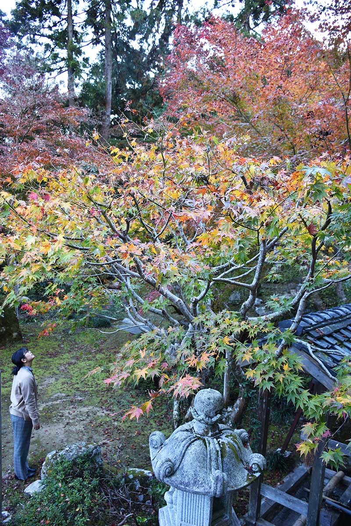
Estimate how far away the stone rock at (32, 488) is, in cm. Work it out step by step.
Edges: (24, 493), (44, 482)
Actual size ≈ 29.3 cm
Size in pixels = √((44 − 24)² + (493 − 482)²) = 23 px
Focal length ≈ 350 px
Distance = focal length × actual size ÷ size in pixels = 350 × 29.3 ÷ 23 = 445.9 cm
